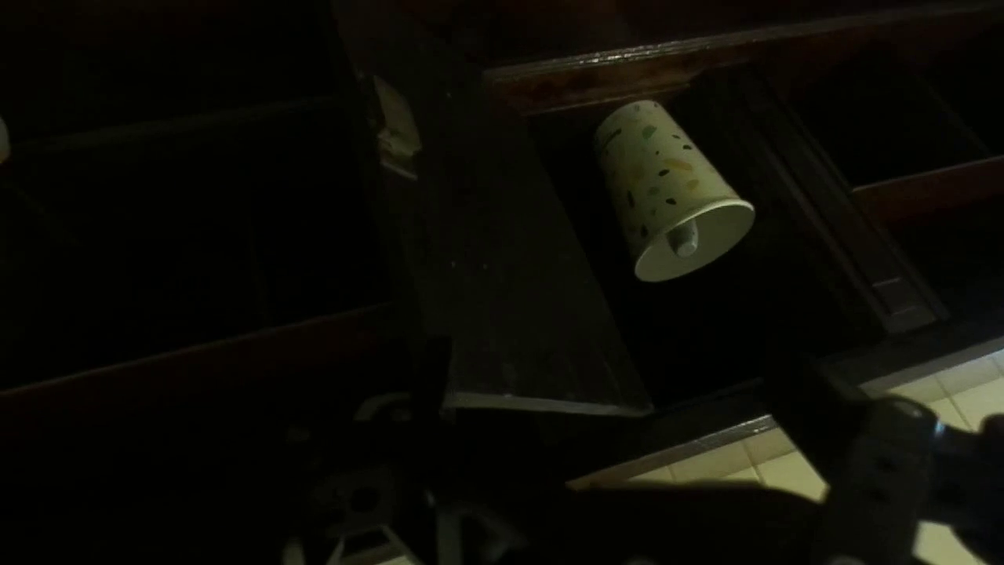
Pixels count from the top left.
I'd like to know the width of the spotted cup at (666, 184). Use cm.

Around 7.2 cm across.

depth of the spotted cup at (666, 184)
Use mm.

375 mm.

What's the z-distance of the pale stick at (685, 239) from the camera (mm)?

359 mm from the camera.

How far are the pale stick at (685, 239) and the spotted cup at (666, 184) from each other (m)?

It's about 0.041 m.

